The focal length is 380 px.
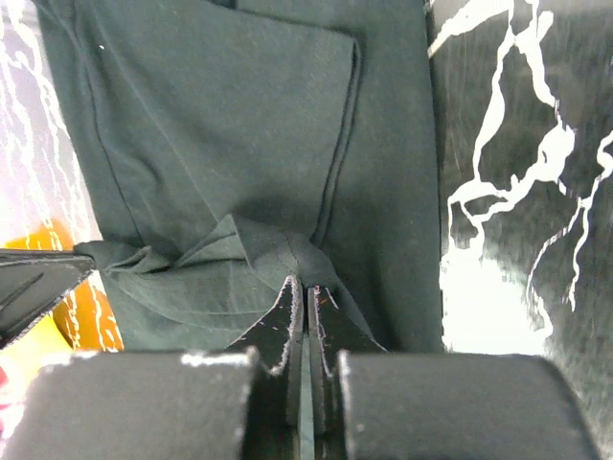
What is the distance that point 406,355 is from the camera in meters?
0.034

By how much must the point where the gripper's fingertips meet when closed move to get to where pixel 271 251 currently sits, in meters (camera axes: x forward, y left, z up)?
(0.039, 0.018, 0.011)

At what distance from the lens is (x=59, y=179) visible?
33.2 cm

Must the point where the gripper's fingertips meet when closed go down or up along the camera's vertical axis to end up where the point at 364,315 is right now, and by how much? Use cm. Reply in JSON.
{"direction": "down", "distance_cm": 2.7}

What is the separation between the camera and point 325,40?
0.597 feet

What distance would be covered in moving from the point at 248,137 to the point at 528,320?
0.175 meters

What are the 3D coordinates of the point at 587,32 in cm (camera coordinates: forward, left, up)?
(13.6, -10.2, 7.4)

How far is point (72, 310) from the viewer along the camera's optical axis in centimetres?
39.7

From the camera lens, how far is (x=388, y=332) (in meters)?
0.213

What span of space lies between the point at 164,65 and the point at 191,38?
0.026 metres

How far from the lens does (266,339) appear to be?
8.4 cm

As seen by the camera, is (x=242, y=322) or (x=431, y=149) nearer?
(x=431, y=149)

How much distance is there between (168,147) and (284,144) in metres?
0.090

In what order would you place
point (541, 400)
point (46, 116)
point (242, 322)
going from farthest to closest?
1. point (46, 116)
2. point (242, 322)
3. point (541, 400)

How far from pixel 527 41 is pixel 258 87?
13.0 centimetres

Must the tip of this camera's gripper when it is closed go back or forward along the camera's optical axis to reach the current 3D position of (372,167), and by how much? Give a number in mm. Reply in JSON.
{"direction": "forward", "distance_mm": 43}

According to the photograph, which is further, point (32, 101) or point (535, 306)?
point (32, 101)

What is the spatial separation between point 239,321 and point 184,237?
74mm

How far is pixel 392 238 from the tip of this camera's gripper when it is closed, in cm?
6.8

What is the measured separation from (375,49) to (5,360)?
0.438 m

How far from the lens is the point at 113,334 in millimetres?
368

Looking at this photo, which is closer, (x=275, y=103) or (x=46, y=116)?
(x=275, y=103)

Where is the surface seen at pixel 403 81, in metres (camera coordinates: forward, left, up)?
(0.172, -0.043, 0.070)

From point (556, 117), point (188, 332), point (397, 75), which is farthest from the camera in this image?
point (188, 332)

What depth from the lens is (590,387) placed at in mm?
173

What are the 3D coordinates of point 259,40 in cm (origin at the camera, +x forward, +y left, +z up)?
(19.8, 2.7, 10.3)

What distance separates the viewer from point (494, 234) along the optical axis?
6.82 inches
